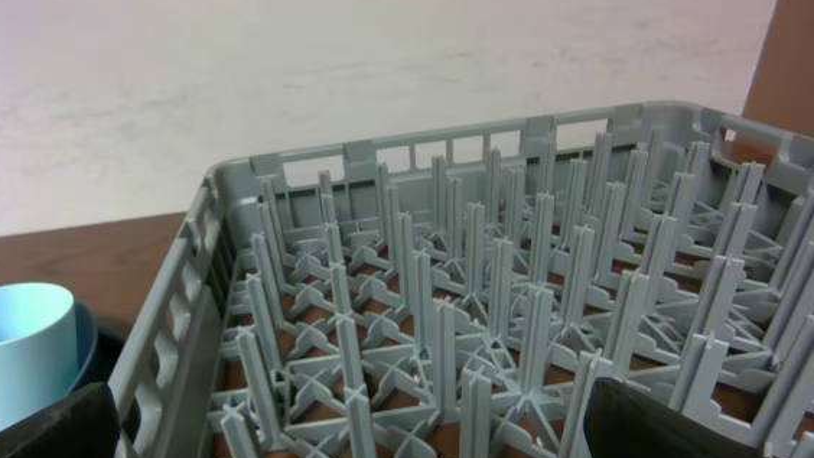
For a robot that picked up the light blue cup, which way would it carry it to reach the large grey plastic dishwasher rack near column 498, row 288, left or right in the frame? Right
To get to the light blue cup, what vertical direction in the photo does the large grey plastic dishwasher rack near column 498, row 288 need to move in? Down
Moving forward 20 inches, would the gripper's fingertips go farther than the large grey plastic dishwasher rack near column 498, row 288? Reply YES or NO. YES
